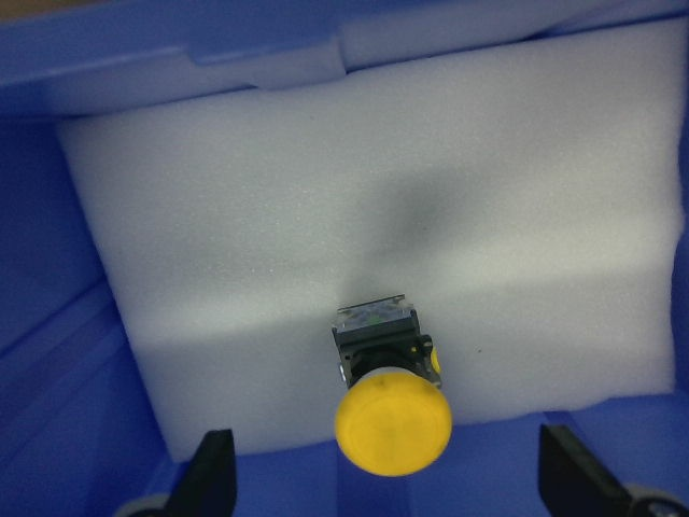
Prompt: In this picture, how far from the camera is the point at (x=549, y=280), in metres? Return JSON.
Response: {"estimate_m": 0.243}

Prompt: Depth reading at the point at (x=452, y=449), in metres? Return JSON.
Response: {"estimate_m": 0.250}

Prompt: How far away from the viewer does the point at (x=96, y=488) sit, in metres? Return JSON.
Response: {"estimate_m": 0.220}

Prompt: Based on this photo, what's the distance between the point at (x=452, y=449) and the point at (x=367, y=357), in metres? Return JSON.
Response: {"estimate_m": 0.083}

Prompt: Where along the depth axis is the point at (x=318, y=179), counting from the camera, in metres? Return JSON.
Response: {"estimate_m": 0.232}

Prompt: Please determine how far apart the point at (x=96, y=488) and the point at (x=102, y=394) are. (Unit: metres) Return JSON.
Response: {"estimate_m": 0.041}

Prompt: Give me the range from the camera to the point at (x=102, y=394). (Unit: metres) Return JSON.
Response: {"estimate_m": 0.235}

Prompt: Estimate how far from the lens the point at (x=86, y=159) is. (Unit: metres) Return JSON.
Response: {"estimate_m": 0.233}

